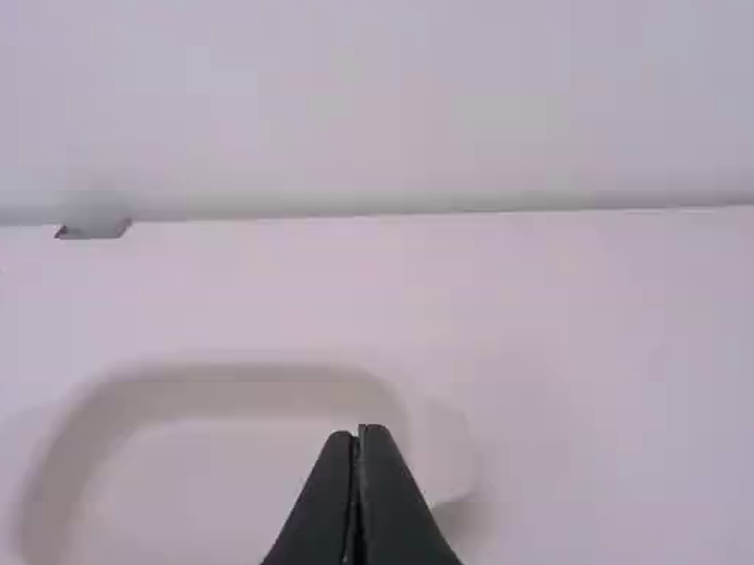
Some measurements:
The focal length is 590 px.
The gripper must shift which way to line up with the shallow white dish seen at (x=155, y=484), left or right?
Left.

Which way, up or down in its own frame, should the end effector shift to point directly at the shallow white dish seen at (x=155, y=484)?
Down.

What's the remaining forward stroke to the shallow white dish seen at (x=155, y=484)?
15.7 centimeters.

